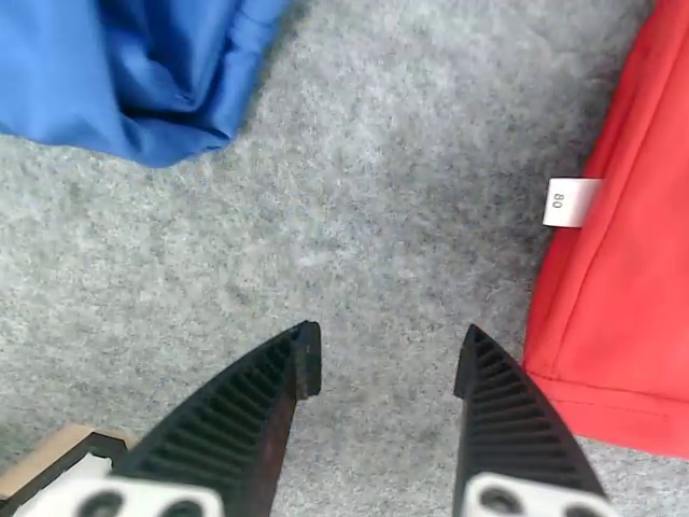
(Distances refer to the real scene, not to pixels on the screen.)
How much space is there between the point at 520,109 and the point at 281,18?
7.9 cm

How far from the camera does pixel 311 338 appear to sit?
0.410ft

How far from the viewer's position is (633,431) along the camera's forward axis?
0.553 ft

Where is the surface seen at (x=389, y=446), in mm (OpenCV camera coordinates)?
(14, 79, 205)

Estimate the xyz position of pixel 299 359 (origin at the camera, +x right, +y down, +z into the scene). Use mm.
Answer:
(-14, 25, 120)

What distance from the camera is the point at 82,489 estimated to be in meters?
0.071

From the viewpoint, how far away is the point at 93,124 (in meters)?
0.118

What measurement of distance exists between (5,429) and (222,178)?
0.463ft

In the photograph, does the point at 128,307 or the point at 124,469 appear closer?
the point at 124,469

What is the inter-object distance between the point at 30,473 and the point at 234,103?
18.3 centimetres

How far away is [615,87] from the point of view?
0.155 m

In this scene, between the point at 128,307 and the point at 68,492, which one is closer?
the point at 68,492

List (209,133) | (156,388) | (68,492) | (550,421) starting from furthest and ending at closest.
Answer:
(156,388) > (209,133) > (550,421) > (68,492)

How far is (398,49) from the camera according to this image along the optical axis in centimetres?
14.9

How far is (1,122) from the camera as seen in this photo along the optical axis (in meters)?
0.130

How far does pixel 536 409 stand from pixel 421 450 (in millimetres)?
121

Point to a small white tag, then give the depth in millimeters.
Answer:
(570,200), 145 millimeters

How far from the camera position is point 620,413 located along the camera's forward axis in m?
0.166
